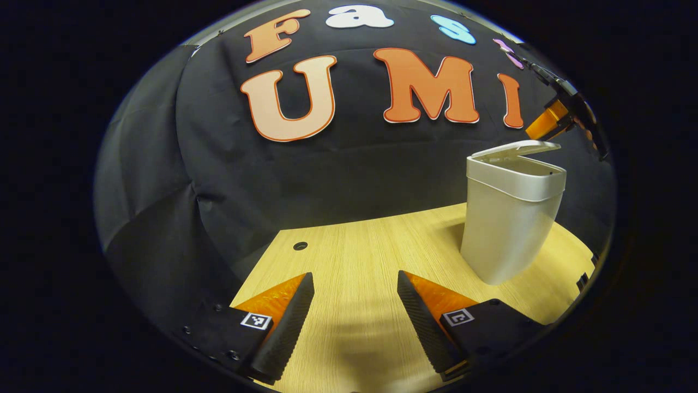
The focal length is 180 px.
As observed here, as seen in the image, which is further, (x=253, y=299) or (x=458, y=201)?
(x=458, y=201)

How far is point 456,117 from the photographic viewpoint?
1.302 feet

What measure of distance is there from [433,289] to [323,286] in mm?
355

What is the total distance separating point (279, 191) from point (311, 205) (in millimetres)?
116

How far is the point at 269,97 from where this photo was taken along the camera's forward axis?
0.39 m

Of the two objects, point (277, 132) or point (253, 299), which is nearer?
point (253, 299)

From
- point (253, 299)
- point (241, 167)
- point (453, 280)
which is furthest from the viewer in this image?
point (241, 167)

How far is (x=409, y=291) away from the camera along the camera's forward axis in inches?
4.33

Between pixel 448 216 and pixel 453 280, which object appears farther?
pixel 448 216

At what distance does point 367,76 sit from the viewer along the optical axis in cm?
36.9

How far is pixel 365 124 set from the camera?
442mm

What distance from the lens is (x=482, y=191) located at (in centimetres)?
26.4

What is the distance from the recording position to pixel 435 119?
427 mm

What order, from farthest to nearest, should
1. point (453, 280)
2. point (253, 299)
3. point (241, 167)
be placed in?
point (241, 167) → point (453, 280) → point (253, 299)

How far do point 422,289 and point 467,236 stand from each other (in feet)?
1.14

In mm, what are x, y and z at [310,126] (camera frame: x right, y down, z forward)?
(-107, -231, 433)

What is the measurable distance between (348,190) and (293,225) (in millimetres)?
243

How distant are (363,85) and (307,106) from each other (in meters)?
0.17

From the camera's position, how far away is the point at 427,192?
55.2cm

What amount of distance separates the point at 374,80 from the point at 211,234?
0.81 metres

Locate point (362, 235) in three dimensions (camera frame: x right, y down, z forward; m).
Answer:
(0.046, 0.128, 0.561)

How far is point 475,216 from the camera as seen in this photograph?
0.31 m

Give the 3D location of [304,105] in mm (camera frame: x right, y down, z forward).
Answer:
(-122, -302, 406)
